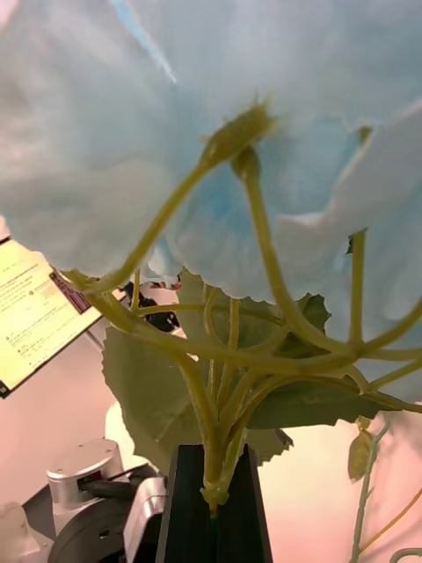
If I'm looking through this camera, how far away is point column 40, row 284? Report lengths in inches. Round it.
The camera is 73 in from point column 40, row 284.
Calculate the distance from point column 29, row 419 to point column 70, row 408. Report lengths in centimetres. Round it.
Close to 26 cm.
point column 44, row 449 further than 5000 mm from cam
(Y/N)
N
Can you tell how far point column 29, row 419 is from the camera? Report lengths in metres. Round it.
Point column 29, row 419 sits about 2.24 m away.
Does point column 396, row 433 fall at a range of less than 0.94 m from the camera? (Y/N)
Y
